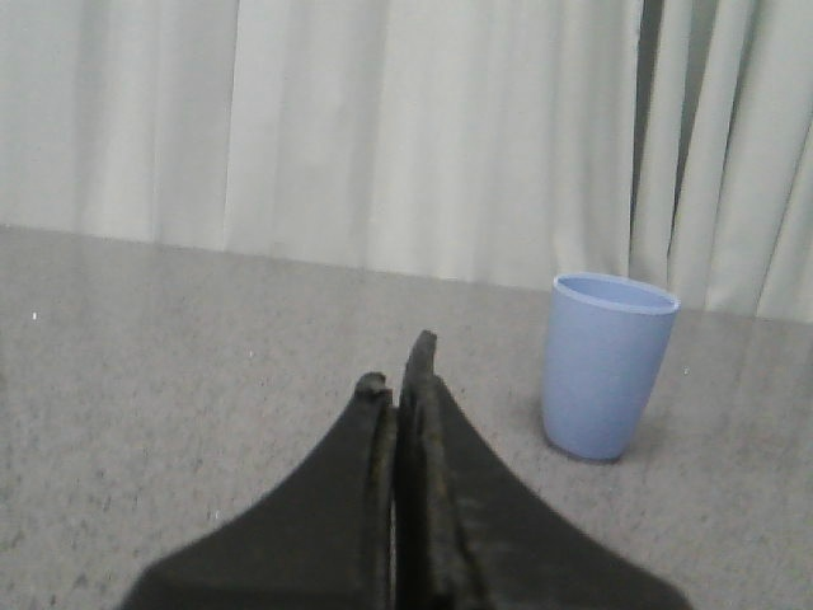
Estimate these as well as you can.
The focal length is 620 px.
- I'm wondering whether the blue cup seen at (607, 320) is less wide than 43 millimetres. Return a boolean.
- false
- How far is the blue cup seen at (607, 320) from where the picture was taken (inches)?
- approximately 14.6 inches
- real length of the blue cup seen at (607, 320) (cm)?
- approximately 12.6 centimetres
